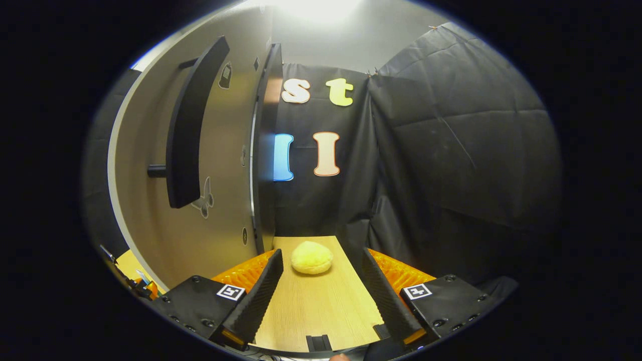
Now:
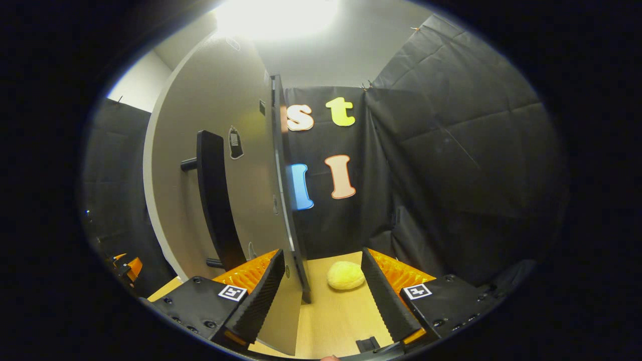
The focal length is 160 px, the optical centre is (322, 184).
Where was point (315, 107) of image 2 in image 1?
[315, 83]
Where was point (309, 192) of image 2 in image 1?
[290, 164]
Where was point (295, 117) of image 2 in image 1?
[291, 89]
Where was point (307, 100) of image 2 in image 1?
[308, 76]
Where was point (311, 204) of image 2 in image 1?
[290, 177]
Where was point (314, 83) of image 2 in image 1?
[319, 62]
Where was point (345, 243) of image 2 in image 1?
[319, 225]
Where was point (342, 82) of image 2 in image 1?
[348, 66]
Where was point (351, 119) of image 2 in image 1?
[348, 100]
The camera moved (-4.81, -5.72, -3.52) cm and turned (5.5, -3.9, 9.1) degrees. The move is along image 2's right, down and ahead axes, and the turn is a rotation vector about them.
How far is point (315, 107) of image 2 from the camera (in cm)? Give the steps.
Match in image 1: (315, 83)
Lens distortion: too large to triangulate
Estimated depth: about 94.4 cm
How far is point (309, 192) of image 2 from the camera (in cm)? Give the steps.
Match in image 1: (290, 164)
Lens distortion: small
With the camera's turn undone = (290, 164) rotated by (-5.5, 3.9, -9.1) degrees = (300, 184)
Parallax in x = 300 - 309 = -9 px, too small to triangulate
Estimated depth: about 91.9 cm
